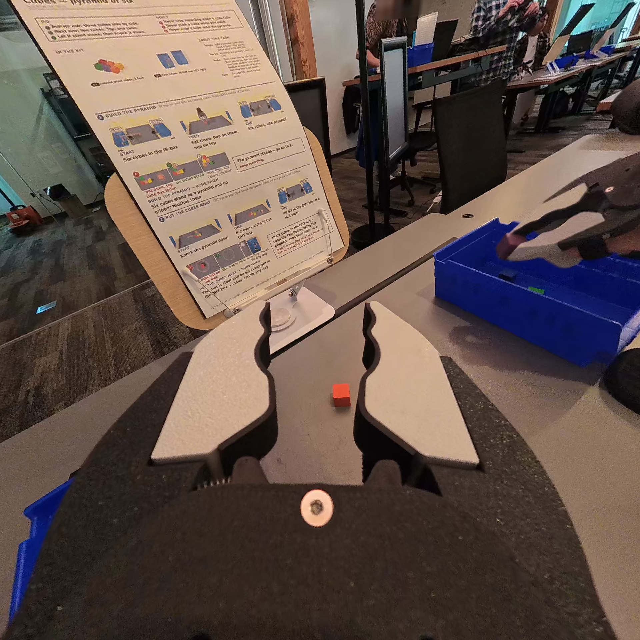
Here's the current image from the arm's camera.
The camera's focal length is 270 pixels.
<question>Which is the more distant of point x=87, y=224 and point x=601, y=490? Tell me briefly.</question>
<answer>Probably point x=87, y=224.</answer>
<question>Is point x=130, y=288 more than 10 feet from where the picture was taken?</question>
<answer>No.</answer>
<question>Which is farther out, point x=227, y=231 or point x=57, y=243? Tell me briefly.</question>
<answer>Point x=57, y=243, I'd say.</answer>
<question>depth from camera for point x=620, y=62
In feet, please. Answer in a sentence.</question>
<answer>It's 13.0 feet away.</answer>
<question>Let me know whether point x=194, y=34 is farther from the camera than 0.9 feet.</question>
<answer>Yes.</answer>
<question>From point x=57, y=243, how far is point x=620, y=62 (feet)? Tell me briefly.</question>
<answer>Best guess: 28.5 feet.</answer>
